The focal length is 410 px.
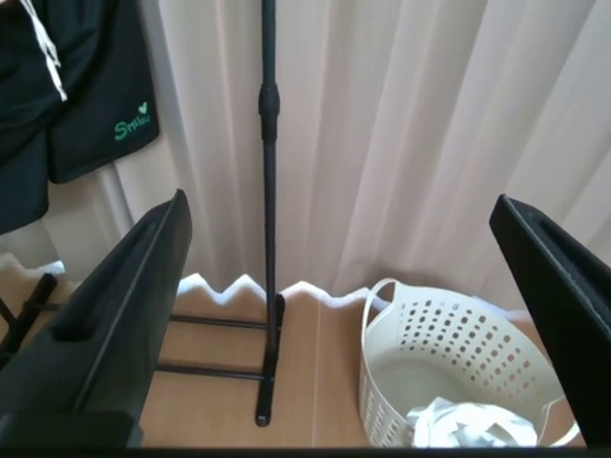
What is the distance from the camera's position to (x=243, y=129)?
994 mm

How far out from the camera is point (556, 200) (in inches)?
41.06

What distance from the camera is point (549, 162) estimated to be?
960 millimetres

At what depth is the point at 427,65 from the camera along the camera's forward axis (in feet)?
2.73

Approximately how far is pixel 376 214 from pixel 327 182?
16.5 centimetres

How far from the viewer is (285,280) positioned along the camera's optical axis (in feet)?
4.55

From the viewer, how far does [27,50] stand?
0.63 metres

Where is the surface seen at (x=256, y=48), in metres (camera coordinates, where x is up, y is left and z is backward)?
(0.360, 0.097, -0.823)

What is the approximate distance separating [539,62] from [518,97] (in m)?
0.08

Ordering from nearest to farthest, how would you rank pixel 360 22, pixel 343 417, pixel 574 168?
pixel 360 22, pixel 574 168, pixel 343 417

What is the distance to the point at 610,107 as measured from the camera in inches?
33.43

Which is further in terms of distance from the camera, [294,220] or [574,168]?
[294,220]

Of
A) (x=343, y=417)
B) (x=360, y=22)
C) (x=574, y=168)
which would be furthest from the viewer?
(x=343, y=417)

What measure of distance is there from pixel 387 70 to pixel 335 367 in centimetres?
85.4

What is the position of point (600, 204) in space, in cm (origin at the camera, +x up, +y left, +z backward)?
(6.4, -76.1, -103.9)

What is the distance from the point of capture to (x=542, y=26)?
2.443ft

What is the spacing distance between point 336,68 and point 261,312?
822mm

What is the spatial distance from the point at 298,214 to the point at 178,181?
1.110 ft

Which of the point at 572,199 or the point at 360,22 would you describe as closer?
the point at 360,22

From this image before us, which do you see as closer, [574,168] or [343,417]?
[574,168]

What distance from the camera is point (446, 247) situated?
3.961 ft

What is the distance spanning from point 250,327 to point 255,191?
0.47 metres

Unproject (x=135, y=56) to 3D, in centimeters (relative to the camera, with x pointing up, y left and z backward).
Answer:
(32.6, 32.1, -78.1)
